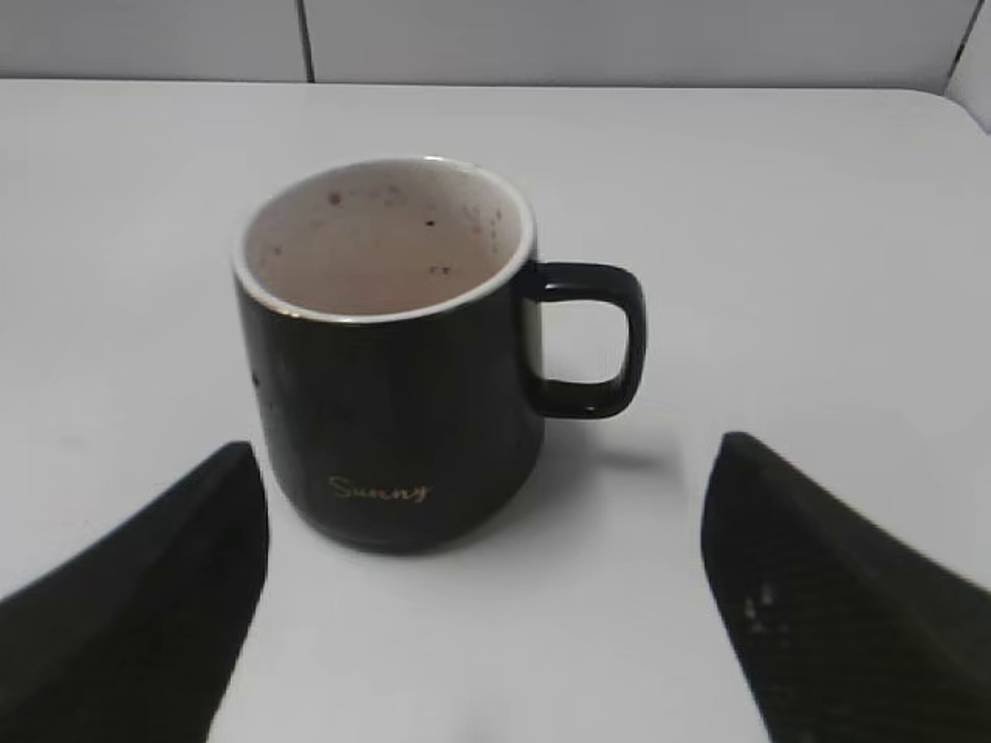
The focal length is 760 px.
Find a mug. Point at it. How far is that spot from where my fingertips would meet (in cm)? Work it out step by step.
Where the fingertips would meet: pixel (491, 502), depth ≈ 12.1 cm
Mug: pixel (389, 403), depth ≈ 18.6 cm
Ahead = object depth - fingertip depth = 18.6 - 12.1 = 6.5 cm
Right of the fingertips ≈ -2.6 cm
Down from the fingertips ≈ -1.1 cm
Straight-line distance = √(ahead² + right² + down²) = √(6.5² + (-2.6)² + (-1.1)²) = 7.1 cm
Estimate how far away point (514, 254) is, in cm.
19.5
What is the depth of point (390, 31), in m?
0.455
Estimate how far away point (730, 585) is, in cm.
11.3
